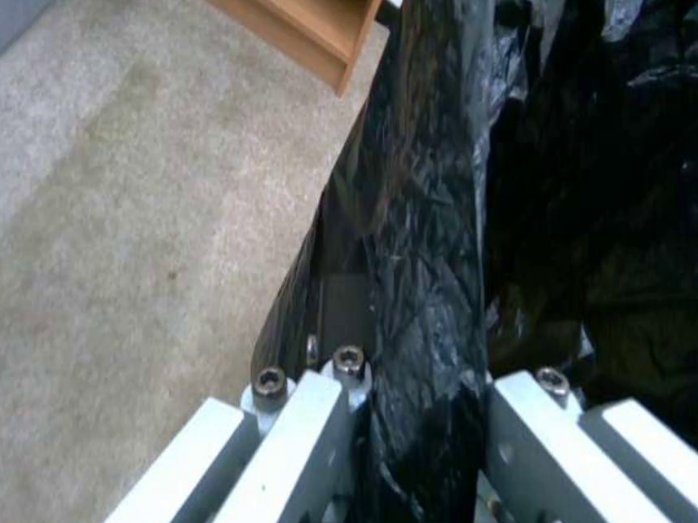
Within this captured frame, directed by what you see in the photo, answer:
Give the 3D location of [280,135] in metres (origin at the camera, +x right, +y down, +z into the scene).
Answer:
(-0.117, -0.161, 0.679)

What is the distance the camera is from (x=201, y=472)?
2.56 inches

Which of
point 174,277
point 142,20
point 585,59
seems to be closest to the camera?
point 585,59

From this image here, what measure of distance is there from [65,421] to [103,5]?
495mm

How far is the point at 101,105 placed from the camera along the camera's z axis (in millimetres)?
543

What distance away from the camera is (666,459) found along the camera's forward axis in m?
0.07

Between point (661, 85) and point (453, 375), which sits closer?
point (453, 375)

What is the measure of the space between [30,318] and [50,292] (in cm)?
2.8

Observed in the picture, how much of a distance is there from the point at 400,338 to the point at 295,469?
0.03 meters

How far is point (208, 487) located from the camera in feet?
0.22

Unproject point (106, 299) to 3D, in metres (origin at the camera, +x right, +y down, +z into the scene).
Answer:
(-0.271, 0.032, 0.440)

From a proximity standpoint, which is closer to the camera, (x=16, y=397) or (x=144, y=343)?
(x=16, y=397)

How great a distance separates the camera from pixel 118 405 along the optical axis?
0.40 meters

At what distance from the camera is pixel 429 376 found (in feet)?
0.27

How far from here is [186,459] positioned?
0.07 meters

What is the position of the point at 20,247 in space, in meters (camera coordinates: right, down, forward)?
(-0.353, -0.011, 0.422)

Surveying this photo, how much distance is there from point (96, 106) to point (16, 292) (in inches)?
9.02

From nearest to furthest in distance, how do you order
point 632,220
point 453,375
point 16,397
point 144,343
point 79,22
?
point 453,375, point 632,220, point 16,397, point 144,343, point 79,22

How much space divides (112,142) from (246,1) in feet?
1.13

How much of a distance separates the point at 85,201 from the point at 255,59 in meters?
0.38

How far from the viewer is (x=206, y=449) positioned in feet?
0.23

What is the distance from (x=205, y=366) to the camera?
45.9 centimetres

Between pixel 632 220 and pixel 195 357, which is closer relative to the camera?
pixel 632 220
